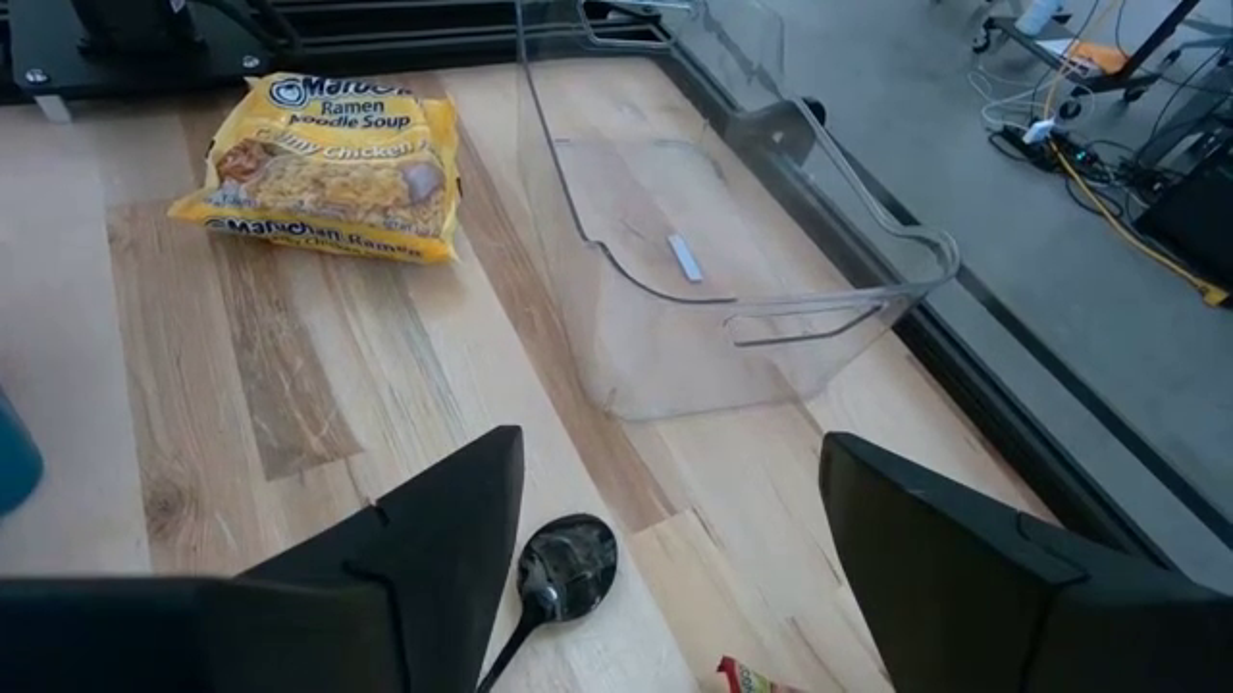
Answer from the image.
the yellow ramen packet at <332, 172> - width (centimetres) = 12.9
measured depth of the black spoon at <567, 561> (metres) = 0.262
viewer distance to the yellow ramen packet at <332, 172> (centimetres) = 32.2
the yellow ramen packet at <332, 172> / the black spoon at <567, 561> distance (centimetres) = 22.9
